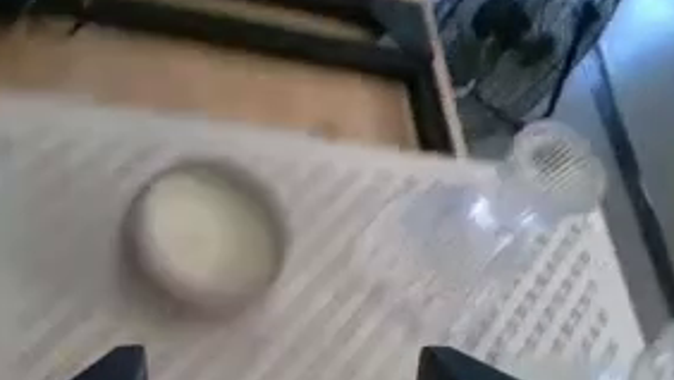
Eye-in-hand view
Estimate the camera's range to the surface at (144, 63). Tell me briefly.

Looks like 21.7 inches.

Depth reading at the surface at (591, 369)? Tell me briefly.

I'd say 14.7 inches.

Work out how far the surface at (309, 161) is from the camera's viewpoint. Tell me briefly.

14.4 inches, roughly.

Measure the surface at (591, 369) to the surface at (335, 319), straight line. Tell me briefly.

I'd say 5.1 inches.

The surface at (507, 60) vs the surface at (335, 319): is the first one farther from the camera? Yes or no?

yes

